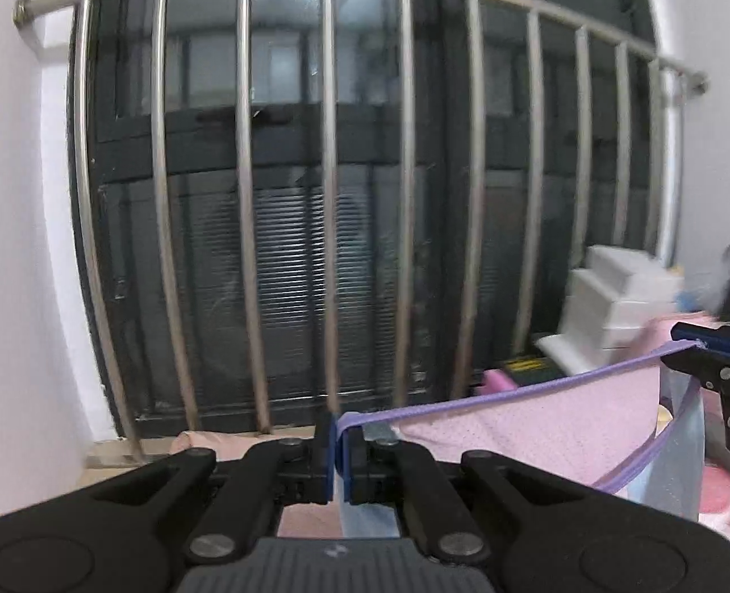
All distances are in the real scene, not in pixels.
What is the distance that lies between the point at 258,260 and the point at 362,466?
2.183 ft

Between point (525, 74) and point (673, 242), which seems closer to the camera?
point (525, 74)

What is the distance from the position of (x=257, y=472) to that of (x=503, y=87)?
2.775ft

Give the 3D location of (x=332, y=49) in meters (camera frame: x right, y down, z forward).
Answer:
(-0.046, -0.386, 0.580)

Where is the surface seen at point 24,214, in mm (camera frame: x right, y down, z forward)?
(-575, -149, 540)

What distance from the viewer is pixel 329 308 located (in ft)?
2.406

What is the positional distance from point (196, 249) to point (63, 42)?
504mm

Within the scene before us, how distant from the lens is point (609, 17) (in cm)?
78.9

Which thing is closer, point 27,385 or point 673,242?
point 27,385

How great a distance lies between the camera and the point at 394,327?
81.1 centimetres

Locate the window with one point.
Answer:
[346,214]

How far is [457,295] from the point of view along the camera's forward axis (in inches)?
32.02

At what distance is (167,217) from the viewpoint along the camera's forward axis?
608mm

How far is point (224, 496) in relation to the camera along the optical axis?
0.071 meters

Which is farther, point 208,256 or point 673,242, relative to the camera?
point 673,242

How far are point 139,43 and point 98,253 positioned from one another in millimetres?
390

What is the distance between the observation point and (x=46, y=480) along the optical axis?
0.506 m

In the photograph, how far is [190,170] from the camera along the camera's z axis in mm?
659
